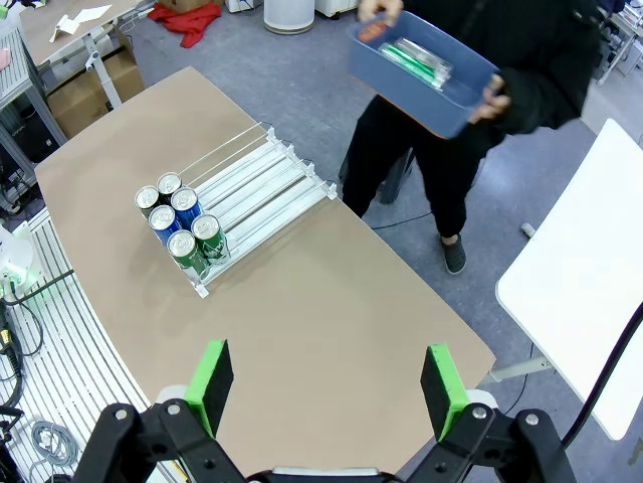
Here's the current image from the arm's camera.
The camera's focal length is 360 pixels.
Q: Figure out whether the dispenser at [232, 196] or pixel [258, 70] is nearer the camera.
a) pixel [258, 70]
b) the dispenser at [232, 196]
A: b)
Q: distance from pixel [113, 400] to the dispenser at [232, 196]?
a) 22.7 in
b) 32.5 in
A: a)
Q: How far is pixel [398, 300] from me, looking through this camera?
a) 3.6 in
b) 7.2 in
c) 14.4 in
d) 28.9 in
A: d)
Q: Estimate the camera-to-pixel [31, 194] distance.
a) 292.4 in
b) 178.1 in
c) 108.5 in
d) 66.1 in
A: d)
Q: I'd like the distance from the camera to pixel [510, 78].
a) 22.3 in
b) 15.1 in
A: a)
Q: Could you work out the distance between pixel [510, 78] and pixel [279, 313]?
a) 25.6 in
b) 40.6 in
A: a)
